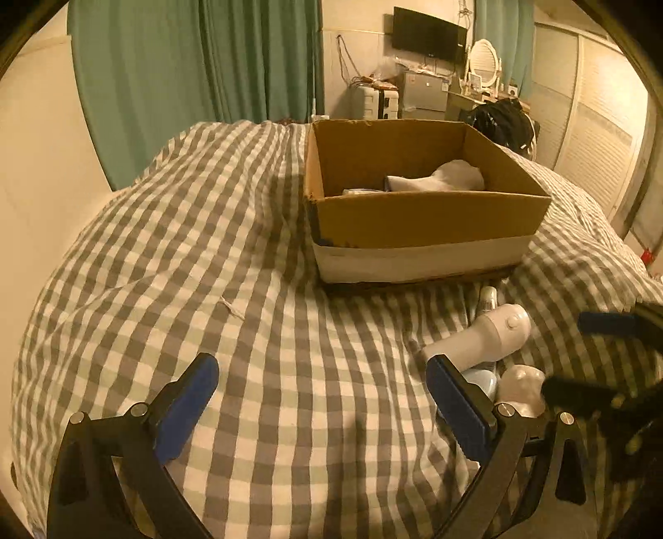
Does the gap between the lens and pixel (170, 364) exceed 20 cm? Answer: nope
